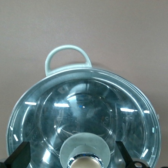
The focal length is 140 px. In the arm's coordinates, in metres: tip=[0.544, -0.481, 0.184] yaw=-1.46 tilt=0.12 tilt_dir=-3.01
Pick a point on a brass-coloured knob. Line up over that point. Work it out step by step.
Brass-coloured knob: at (85, 167)
Where the gripper would land: (73, 134)
Offset right in the image ≈ 0.014 m
Offset up in the image ≈ -0.028 m
Image right, in the arm's axes = (cos(yaw), sin(yaw)) = (cos(-1.46), sin(-1.46)) = (0.111, -0.994)
Image up, in the arm's axes = (-sin(yaw), cos(yaw)) = (0.994, 0.111)
Move = offset right × image right + offset up × image up = 0.014 × (0.111, -0.994) + (-0.028) × (0.994, 0.111) = (-0.026, -0.017) m
New position = tip + move = (0.544, -0.481) + (-0.026, -0.017) = (0.518, -0.498) m
Length of the move = √((-0.026)² + (-0.017)²) = 0.031 m
Lined up already (within 0.02 m)? 0.031 ≥ 0.02, so no
